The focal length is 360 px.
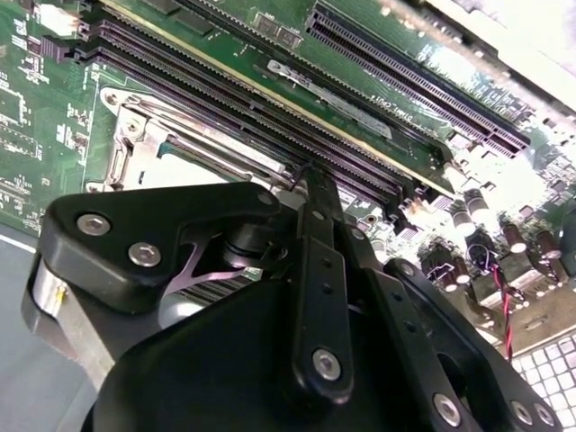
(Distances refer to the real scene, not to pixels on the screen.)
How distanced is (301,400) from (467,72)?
11.9 cm

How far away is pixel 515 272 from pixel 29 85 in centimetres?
23.3

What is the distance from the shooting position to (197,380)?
0.059 meters

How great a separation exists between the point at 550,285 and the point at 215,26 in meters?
0.179

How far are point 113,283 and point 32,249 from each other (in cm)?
18.7

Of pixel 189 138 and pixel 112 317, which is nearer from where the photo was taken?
pixel 112 317

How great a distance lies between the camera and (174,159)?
0.513ft

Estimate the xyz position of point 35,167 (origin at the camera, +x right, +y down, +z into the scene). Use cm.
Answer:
(-12.9, -2.3, 18.1)

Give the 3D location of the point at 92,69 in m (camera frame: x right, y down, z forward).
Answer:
(-0.079, -0.058, 0.143)

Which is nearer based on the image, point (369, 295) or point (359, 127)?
point (369, 295)

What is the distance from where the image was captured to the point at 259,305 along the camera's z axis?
80 mm

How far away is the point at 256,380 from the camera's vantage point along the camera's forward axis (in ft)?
0.209

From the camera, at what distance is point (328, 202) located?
0.138 meters

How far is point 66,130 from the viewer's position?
6.44 inches

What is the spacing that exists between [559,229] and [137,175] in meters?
0.195

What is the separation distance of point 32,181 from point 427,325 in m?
0.201

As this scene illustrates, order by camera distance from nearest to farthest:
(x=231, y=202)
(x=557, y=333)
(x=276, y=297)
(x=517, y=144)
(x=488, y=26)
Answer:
(x=488, y=26)
(x=276, y=297)
(x=231, y=202)
(x=517, y=144)
(x=557, y=333)

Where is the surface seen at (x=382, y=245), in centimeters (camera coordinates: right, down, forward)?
(4.8, 1.6, 18.0)

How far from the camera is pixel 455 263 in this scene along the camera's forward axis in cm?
17.7

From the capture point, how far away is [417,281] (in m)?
0.116

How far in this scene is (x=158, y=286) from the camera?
0.073m

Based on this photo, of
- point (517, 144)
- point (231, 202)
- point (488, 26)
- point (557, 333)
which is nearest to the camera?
point (488, 26)

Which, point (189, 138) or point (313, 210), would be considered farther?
point (189, 138)
